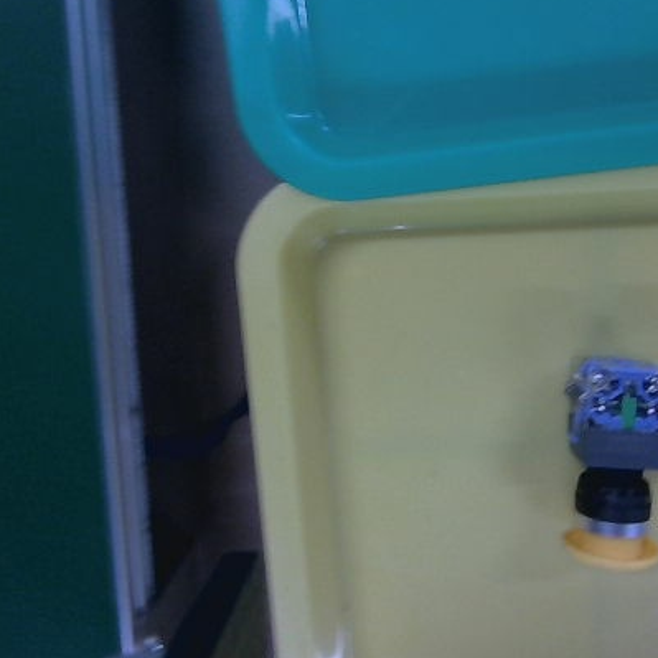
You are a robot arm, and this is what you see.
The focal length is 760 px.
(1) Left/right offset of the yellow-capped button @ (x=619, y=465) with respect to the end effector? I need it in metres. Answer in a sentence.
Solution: With respect to the gripper tips, the lateral displacement of the yellow-capped button @ (x=619, y=465) is 0.053 m right.
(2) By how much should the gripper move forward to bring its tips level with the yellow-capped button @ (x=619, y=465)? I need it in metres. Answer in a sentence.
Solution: In the pointing direction, the distance still to close between the jaws and the yellow-capped button @ (x=619, y=465) is 0.116 m.
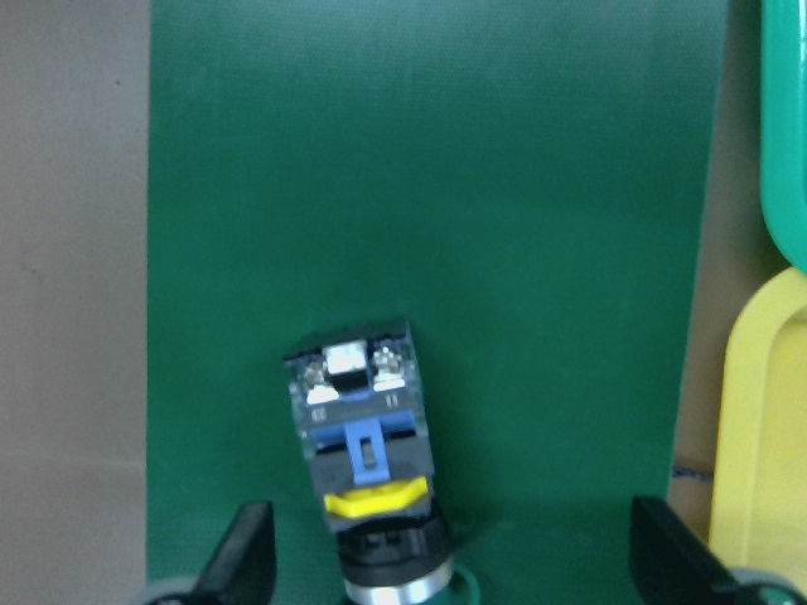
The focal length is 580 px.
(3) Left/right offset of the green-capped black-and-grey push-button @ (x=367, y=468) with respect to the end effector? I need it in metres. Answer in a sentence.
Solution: With respect to the gripper tips, the lateral displacement of the green-capped black-and-grey push-button @ (x=367, y=468) is 0.021 m left.
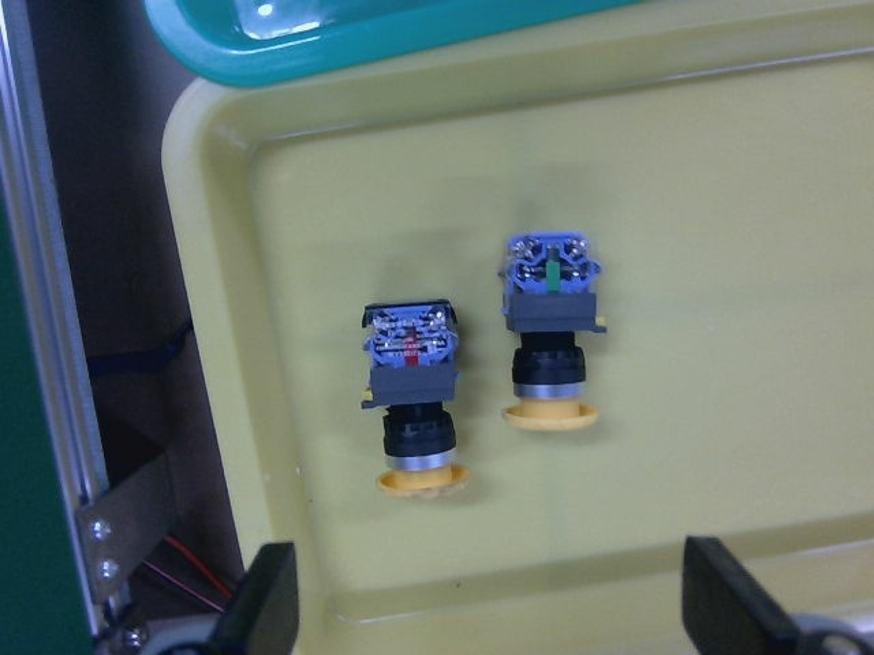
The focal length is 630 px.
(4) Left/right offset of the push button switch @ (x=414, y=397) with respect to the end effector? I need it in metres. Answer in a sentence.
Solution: With respect to the gripper tips, the lateral displacement of the push button switch @ (x=414, y=397) is 0.022 m left.
